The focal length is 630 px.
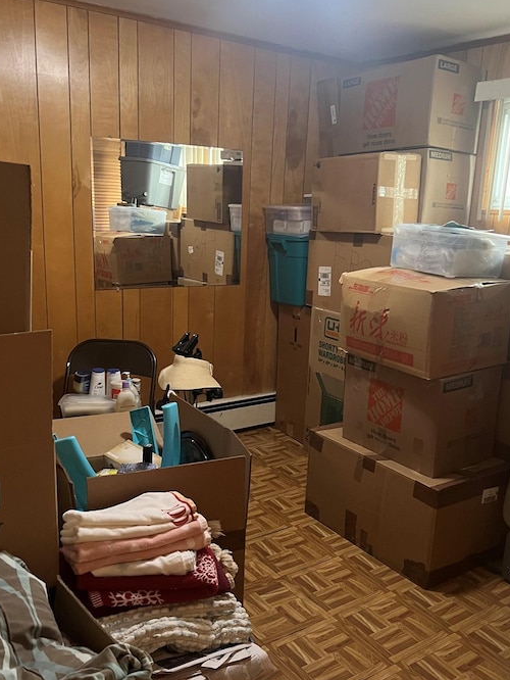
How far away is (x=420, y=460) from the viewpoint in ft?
7.81

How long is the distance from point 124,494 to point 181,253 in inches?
83.7

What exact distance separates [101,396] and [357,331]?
4.03ft

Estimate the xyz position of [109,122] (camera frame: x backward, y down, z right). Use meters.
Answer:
(-3.17, -1.06, -0.71)

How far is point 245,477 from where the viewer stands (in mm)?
1644

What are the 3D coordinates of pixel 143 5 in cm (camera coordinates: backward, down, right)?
(-300, -153, -51)

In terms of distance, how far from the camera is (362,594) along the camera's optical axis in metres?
2.29

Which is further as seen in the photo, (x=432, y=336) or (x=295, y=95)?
(x=295, y=95)

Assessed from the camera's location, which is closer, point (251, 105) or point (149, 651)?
point (149, 651)

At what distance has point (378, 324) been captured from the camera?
2.43m

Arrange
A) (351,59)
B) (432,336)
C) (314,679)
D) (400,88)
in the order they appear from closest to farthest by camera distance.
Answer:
(314,679) < (432,336) < (400,88) < (351,59)

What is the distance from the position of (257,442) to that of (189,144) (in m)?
1.71

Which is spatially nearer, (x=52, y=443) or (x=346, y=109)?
(x=52, y=443)

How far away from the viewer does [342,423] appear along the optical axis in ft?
9.41

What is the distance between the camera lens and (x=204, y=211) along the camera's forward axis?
351 cm

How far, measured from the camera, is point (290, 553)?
8.36 ft

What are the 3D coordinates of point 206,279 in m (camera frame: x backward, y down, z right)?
(-3.64, -0.34, -0.28)

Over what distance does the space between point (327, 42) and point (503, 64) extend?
916mm

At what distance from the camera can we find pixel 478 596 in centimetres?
230

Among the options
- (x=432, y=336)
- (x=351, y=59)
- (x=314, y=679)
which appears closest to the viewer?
(x=314, y=679)

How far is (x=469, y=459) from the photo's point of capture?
245 centimetres

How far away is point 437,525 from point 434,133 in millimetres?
1858

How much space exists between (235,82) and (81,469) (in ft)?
8.37
